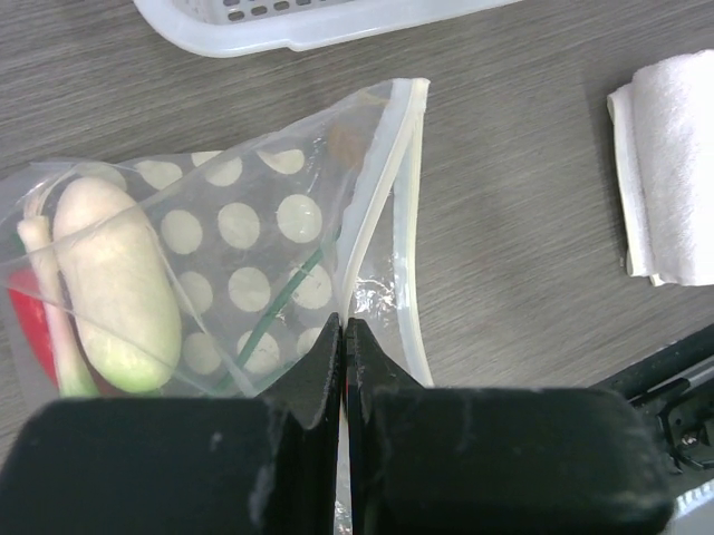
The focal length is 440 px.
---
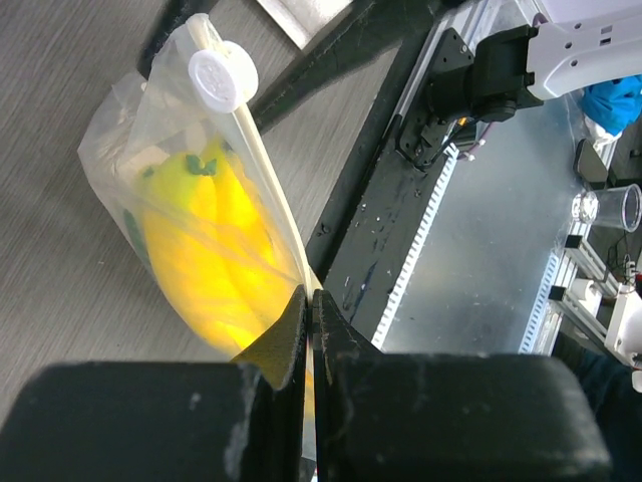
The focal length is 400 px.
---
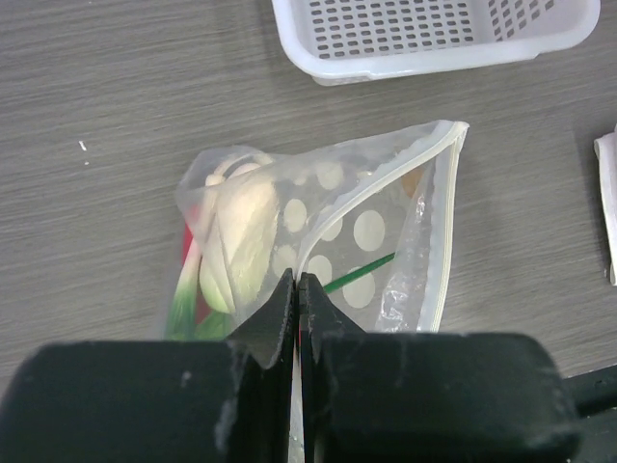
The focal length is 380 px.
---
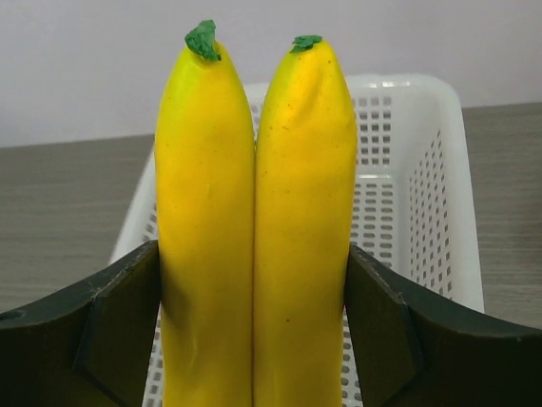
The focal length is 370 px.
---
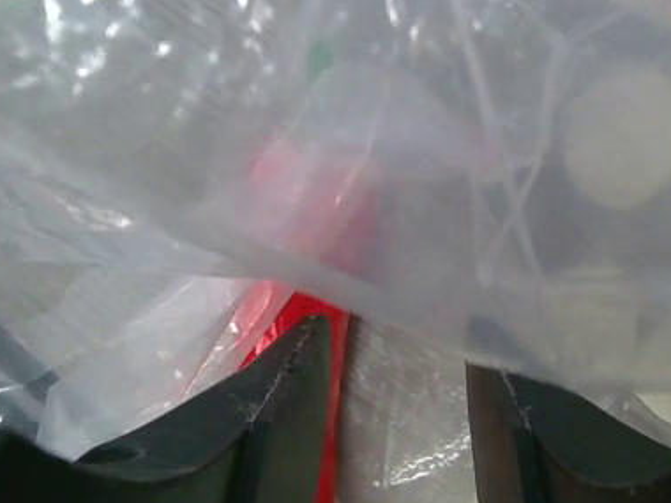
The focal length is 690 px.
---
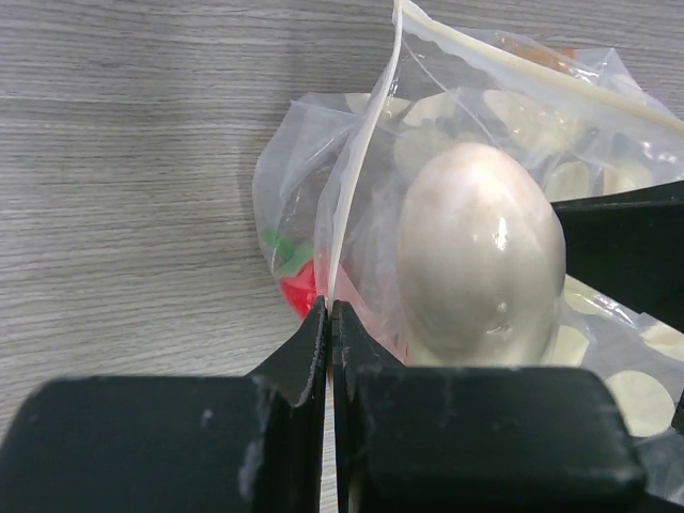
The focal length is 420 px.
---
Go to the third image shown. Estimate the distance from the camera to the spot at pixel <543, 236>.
The spot at pixel <543, 236> has a depth from the camera of 398 millimetres.
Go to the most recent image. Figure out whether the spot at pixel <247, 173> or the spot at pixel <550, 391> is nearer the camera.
Looking at the spot at pixel <550, 391> and the spot at pixel <247, 173>, the camera sits closer to the spot at pixel <550, 391>.
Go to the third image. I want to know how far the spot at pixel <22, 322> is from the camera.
The distance between the lens and the spot at pixel <22, 322> is 347 millimetres.
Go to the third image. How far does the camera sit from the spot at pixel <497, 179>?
Measured from the camera, the spot at pixel <497, 179> is 398 millimetres away.
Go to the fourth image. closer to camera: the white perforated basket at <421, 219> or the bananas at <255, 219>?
Looking at the white perforated basket at <421, 219> and the bananas at <255, 219>, what sits nearer the lens is the bananas.
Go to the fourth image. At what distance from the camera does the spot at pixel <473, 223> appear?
From the look of it, the spot at pixel <473, 223> is 243 millimetres from the camera.
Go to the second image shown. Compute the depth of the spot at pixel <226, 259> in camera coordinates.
The depth at the spot at pixel <226, 259> is 185 millimetres.
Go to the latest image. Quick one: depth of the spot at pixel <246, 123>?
The range from the camera to the spot at pixel <246, 123> is 191 millimetres.
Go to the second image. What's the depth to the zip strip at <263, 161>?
The depth of the zip strip at <263, 161> is 121 millimetres.
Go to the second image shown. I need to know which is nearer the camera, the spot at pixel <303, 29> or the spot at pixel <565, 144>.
Between the spot at pixel <303, 29> and the spot at pixel <565, 144>, the lens is nearest to the spot at pixel <303, 29>.
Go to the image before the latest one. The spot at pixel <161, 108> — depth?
From the look of it, the spot at pixel <161, 108> is 218 millimetres from the camera.
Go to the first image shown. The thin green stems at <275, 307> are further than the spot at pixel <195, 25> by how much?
Relative to the camera, the thin green stems at <275, 307> are deeper than the spot at pixel <195, 25> by 114 millimetres.
